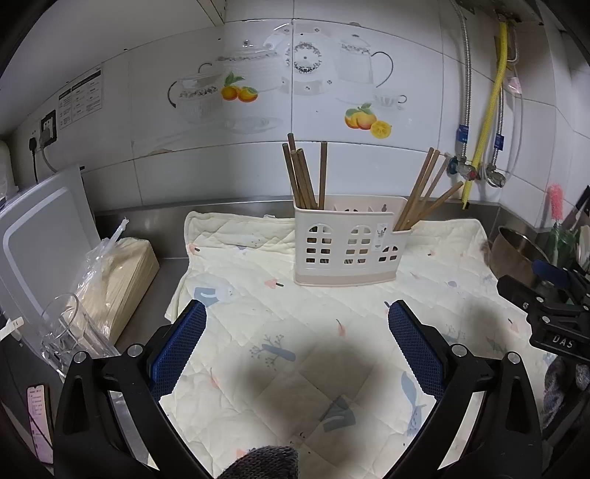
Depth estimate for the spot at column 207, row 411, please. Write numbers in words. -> nineteen centimetres
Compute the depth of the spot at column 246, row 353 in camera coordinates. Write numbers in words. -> twenty-seven centimetres
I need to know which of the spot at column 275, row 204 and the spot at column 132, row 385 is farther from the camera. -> the spot at column 275, row 204
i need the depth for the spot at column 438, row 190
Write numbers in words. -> forty-seven centimetres
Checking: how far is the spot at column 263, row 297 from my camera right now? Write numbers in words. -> thirty-six centimetres
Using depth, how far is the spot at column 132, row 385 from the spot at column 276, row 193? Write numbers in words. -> forty-two centimetres
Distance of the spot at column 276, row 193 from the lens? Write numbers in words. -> forty-four centimetres
